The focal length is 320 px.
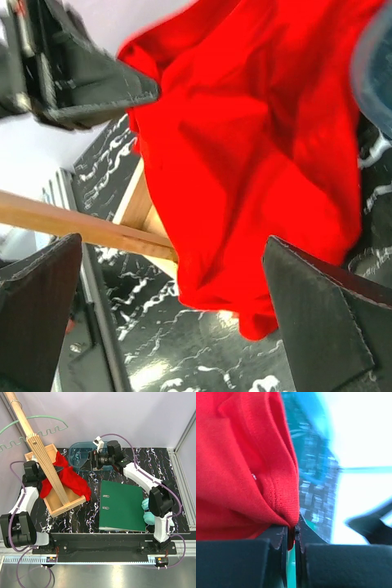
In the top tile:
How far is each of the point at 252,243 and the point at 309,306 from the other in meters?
0.221

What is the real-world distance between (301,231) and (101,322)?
36.7 cm

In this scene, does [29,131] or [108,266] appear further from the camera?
[29,131]

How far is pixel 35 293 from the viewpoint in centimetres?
9.8

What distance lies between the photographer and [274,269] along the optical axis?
0.134 m

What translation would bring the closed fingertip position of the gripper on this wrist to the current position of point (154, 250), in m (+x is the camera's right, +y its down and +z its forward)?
(-0.036, 0.041, 0.214)

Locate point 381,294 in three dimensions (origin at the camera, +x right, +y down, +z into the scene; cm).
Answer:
(4.6, 2.4, 8.1)

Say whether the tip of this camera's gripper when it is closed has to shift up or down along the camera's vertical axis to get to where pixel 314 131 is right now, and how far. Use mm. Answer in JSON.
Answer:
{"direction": "up", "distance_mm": 87}

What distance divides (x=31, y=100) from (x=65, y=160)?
514 mm

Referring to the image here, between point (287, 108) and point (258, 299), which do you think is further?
point (287, 108)

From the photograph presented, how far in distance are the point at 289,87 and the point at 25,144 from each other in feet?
1.750

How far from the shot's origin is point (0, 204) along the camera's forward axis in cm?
24.6

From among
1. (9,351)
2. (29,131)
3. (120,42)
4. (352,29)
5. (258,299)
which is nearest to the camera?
(9,351)

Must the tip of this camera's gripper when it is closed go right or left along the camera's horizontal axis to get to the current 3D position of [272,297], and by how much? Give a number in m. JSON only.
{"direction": "right", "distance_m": 0.045}

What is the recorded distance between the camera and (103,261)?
54.6cm

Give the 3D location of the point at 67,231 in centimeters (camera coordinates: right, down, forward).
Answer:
(-12.4, 3.3, 29.9)

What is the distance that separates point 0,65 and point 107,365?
1.407 feet

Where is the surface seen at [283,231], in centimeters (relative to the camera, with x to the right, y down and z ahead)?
(8.3, 3.4, 30.9)

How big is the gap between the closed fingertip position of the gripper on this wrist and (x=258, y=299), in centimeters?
18.4

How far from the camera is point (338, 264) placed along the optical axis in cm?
30.2

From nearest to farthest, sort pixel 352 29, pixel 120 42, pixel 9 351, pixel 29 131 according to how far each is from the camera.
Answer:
1. pixel 9 351
2. pixel 352 29
3. pixel 120 42
4. pixel 29 131

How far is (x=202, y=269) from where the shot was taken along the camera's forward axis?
316 mm

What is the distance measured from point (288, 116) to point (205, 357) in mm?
299

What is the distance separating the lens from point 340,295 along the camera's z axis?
0.270 feet

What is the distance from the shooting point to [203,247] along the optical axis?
0.321m

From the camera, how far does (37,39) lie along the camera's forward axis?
0.233 meters

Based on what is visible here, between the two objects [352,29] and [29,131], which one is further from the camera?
[29,131]
